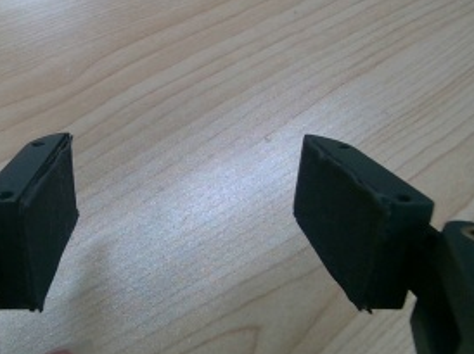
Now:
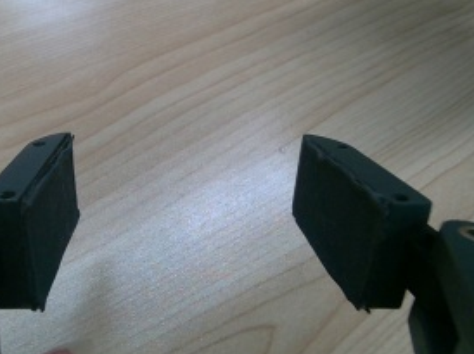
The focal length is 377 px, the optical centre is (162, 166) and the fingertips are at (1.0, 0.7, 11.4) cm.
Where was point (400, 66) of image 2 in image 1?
[391, 46]
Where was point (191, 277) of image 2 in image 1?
[170, 276]
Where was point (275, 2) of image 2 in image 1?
out of view
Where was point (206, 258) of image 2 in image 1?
[187, 256]
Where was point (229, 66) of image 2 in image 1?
[212, 50]
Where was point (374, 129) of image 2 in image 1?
[365, 113]
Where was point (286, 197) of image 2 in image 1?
[272, 189]
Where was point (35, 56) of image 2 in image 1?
[6, 43]
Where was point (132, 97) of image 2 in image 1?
[108, 85]
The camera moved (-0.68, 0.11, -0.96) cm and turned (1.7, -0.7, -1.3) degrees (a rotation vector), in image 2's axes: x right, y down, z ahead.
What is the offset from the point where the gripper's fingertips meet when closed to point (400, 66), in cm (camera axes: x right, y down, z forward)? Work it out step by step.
Same point in image 1: (391, 46)
Lens distortion: small
Corrected for the turn = (391, 46) rotated by (-1.7, 0.7, 1.3) degrees = (398, 63)
Shift in y = 63 − 66 = -3 px, too small to triangulate
Depth ≈ 19.4 cm
Right of the camera ≈ 12.4 cm
Down from the camera ≈ -5.2 cm
From the fingertips = (right, down, depth) − fingertips = (12.4, -5.2, 19.4) − (1.0, 0.7, 11.4) = (11.4, -5.9, 8.0) cm
Between the fingers? no
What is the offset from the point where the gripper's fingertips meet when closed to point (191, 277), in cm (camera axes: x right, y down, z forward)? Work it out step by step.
Same point in image 1: (170, 276)
Lens distortion: small
Corrected for the turn = (170, 276) rotated by (-1.7, 0.7, 1.3) degrees = (172, 288)
Shift in x = 172 − 191 = -19 px
Pixels from centre = 172 − 162 = 10 px
Depth = (focal length × move right − pixels from centre × move ahead) ÷ shift = (377 × (-0.68) − 10 × (-0.96)) ÷ (-19) = (-256.36 − (-9.6)) ÷ (-19) = -246.76 ÷ (-19) = 13.0 cm
Right of the camera = (x − centre x) × depth ÷ focal length = (191 − 162) × 13.0 ÷ 377 = 1.0 cm
Down from the camera = (y − centre y) × depth ÷ focal length = (277 − 166) × 13.0 ÷ 377 = 3.8 cm
From the fingertips = (right, down, depth) − fingertips = (1.0, 3.8, 13.0) − (1.0, 0.7, 11.4) = (0.0, 3.1, 1.6) cm
Between the fingers? no
